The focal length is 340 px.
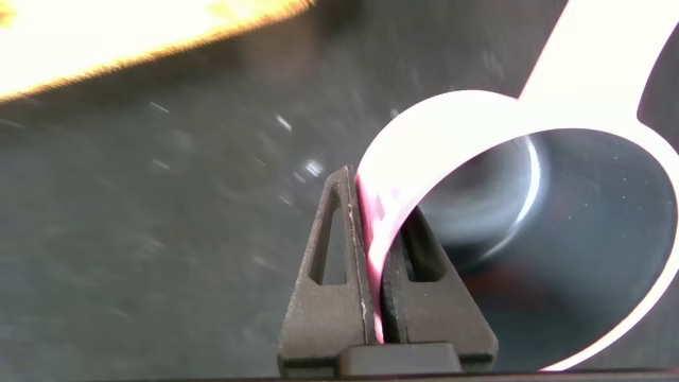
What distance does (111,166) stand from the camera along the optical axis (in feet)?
0.686

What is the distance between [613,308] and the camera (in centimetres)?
7.6

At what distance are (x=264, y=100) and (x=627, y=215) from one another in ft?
0.612

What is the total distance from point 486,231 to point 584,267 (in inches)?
1.05

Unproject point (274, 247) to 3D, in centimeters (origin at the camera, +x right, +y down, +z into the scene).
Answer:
(-3.9, 3.9, 23.1)

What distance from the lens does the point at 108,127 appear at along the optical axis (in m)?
0.204

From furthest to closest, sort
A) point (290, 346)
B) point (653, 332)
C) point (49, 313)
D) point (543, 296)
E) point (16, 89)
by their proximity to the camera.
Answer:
point (653, 332), point (49, 313), point (16, 89), point (543, 296), point (290, 346)

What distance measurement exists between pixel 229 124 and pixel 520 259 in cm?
17.6

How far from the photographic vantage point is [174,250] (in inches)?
8.68

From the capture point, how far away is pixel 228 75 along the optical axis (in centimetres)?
20.8

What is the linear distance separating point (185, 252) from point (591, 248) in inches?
8.35

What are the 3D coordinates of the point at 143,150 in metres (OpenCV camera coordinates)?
(-0.116, -0.024, 0.210)

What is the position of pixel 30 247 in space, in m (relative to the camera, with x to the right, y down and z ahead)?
(-0.188, 0.036, 0.211)

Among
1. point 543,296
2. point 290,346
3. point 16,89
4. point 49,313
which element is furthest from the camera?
point 49,313

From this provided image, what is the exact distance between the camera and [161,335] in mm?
227

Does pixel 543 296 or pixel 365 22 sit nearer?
pixel 543 296

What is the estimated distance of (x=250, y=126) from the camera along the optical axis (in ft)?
0.708

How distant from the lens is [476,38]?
23.0 centimetres

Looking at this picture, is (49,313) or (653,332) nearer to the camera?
(49,313)

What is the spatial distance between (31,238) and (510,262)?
26.3 centimetres

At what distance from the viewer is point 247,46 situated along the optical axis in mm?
207

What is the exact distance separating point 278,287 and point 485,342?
0.202m
